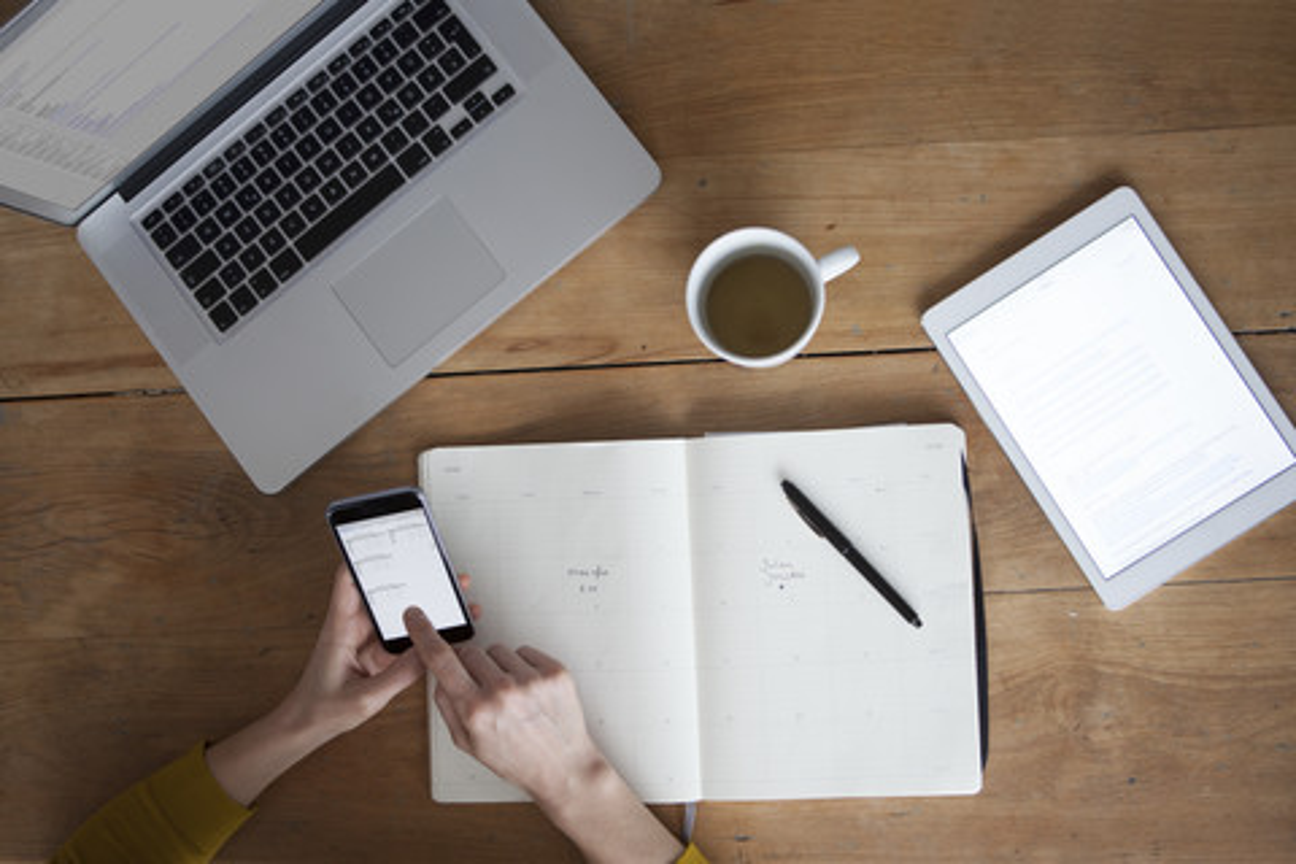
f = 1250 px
- The open notebook at column 733, row 606 to the surface at column 336, row 166, how far (metres)?
- about 0.409 meters
- What depth does the camera see the open notebook at (metres)?
- about 0.866 meters
- For this image, determine the depth of the black pen. Answer in metres.
- about 0.853 meters
- Camera distance of the white coffee mug (metres)?
- about 0.835 meters
- How far off is the smartphone from whoever took this picture (metres)?
- about 0.856 meters
- Looking at this photo, what's the depth of the surface at column 276, row 444 (metres)?
- about 0.870 meters
- From where this photo was taken, how far away is the surface at column 886, row 390 (metres)?
- about 0.875 meters
- How far does the surface at column 336, row 166 lie from the point of view of this shot (metres)?
- about 0.860 meters
